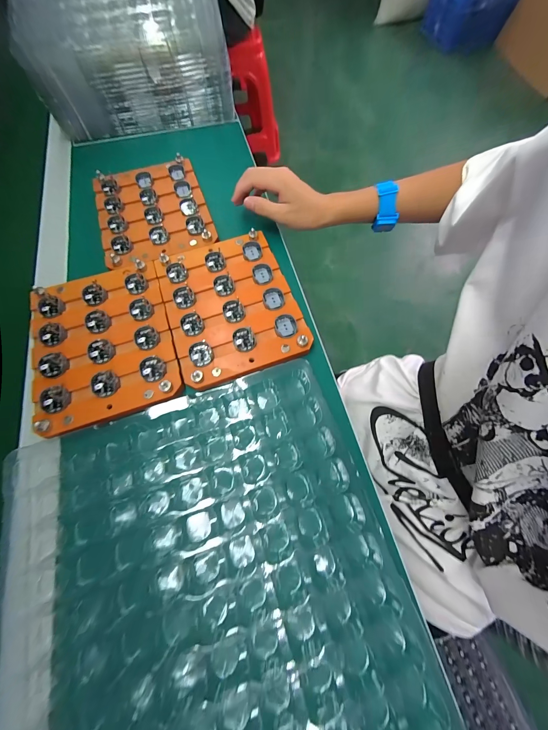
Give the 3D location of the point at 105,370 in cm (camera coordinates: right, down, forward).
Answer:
(-18.3, 0.5, 29.5)

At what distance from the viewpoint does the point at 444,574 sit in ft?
1.05

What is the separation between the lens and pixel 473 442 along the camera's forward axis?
30.7 cm

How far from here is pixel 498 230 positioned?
9.51 inches

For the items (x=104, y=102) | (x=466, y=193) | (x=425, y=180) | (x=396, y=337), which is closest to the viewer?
(x=466, y=193)

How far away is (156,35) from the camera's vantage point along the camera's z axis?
0.39 metres

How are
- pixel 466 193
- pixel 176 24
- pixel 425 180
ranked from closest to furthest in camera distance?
pixel 466 193 → pixel 425 180 → pixel 176 24

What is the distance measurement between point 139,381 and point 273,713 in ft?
0.95

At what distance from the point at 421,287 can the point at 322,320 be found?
0.43 meters

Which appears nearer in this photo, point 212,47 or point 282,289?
point 282,289

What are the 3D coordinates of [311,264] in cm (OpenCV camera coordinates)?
(16.1, -43.3, 115.7)

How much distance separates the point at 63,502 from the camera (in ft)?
0.83

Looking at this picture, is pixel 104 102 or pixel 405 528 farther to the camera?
pixel 104 102

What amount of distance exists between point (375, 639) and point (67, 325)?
1.382 ft

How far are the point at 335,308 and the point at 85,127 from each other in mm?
946

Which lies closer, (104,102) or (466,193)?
(466,193)

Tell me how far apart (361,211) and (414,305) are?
918 millimetres

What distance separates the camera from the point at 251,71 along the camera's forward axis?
1234 millimetres

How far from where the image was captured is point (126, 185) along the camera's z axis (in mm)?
407

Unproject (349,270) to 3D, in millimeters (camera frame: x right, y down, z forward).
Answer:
(323, -407, 1161)

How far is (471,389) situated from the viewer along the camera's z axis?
301 millimetres

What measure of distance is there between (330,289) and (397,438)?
2.958ft

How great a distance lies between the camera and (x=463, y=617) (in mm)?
330
